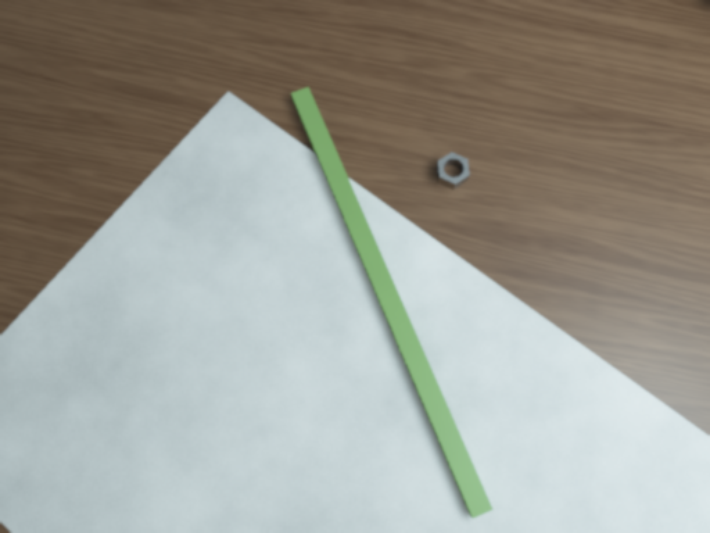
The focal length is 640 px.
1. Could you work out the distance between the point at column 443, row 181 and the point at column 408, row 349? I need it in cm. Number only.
9.3
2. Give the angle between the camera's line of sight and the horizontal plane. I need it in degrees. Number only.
74
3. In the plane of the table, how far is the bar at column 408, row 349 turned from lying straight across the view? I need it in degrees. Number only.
68
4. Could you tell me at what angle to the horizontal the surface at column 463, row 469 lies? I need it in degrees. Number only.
0
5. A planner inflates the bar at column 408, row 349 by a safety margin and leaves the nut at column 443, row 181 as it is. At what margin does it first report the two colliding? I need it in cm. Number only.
4.5
